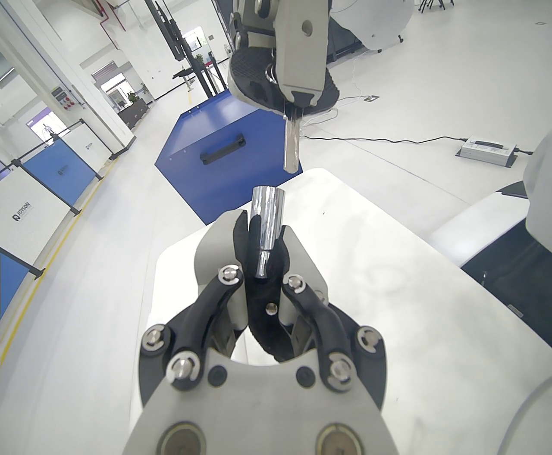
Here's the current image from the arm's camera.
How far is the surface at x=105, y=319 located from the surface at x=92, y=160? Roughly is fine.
about 473 cm
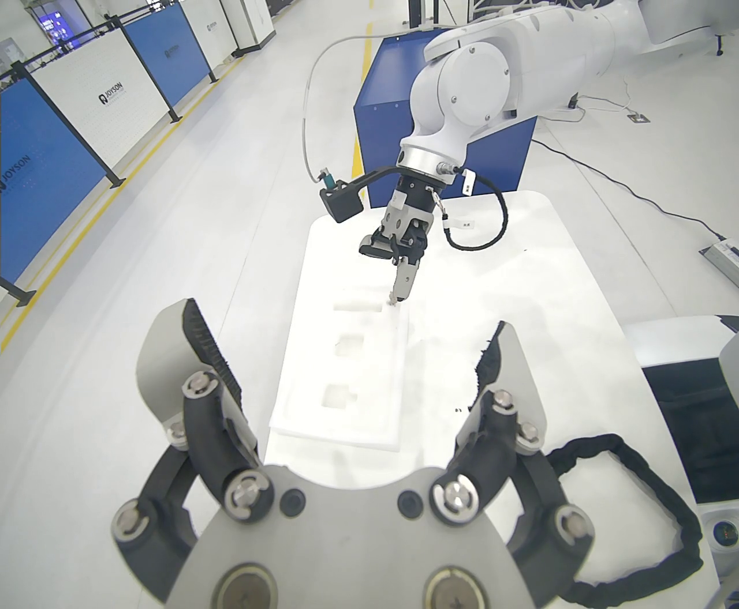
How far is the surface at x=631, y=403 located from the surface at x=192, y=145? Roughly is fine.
about 378 cm
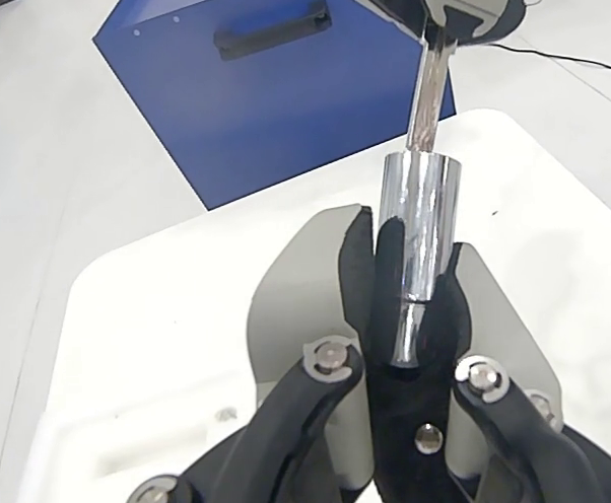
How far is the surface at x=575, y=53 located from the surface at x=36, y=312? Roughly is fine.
about 213 cm
